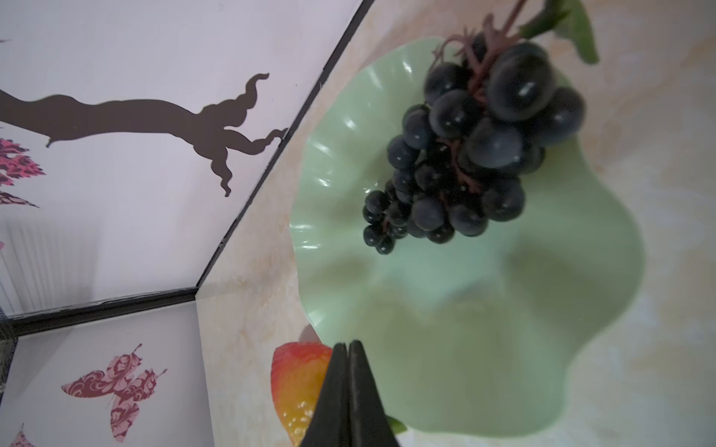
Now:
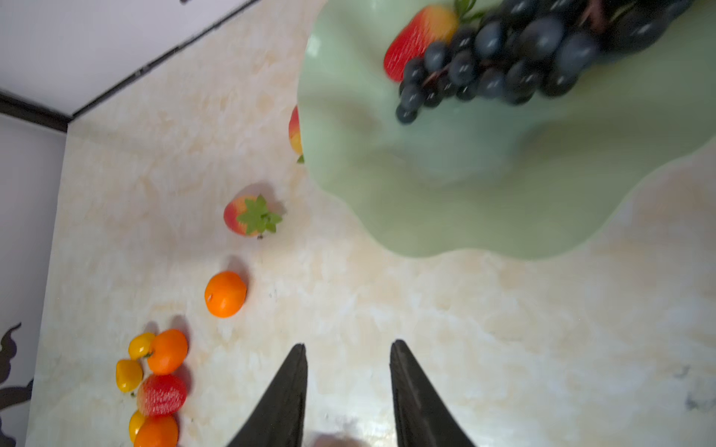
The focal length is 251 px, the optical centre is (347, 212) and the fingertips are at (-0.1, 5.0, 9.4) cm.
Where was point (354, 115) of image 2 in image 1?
[343, 266]
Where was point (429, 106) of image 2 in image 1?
[398, 238]
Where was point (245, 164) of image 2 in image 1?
[296, 309]
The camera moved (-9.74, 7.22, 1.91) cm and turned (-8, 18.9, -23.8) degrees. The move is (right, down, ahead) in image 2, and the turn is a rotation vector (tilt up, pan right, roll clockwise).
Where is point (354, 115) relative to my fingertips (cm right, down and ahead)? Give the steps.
In image 1: (343, 266)
Lens distortion: small
With the camera's turn undone = (343, 266) rotated by (8, -18.9, 23.8) degrees = (244, 209)
Parallax in x = 244 - 354 = -110 px
Pixels from centre = 244 - 347 = -103 px
Depth = (focal length × move right - pixels from centre × move ahead) / parallax = (251 × (-9.74) - (-103) × 1.91) / (-110) = (-2444.74 - (-196.73)) / (-110) = -2248.01 / (-110) = 20.4 cm
Right of the camera ≈ 0.5 cm
Down from the camera ≈ -7.3 cm
Offset = (right, down, depth) - fingertips = (0.5, -7.3, 20.4) - (-0.1, 5.0, 9.4) = (0.6, -12.3, 11.0) cm
Between the fingers? no
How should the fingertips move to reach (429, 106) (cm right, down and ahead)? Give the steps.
In image 1: (398, 238)
Lens distortion: small
With the camera's turn undone = (398, 238) rotated by (8, -18.9, 23.8) degrees = (309, 205)
Parallax in x = 309 - 429 = -120 px
Pixels from centre = 309 - 347 = -38 px
Depth = (focal length × move right - pixels from centre × move ahead) / parallax = (251 × (-9.74) - (-38) × 1.91) / (-120) = (-2444.74 - (-72.58)) / (-120) = -2372.16 / (-120) = 19.8 cm
Right of the camera ≈ 6.4 cm
Down from the camera ≈ -7.8 cm
Offset = (right, down, depth) - fingertips = (6.4, -7.8, 19.8) - (-0.1, 5.0, 9.4) = (6.5, -12.8, 10.4) cm
Between the fingers? no
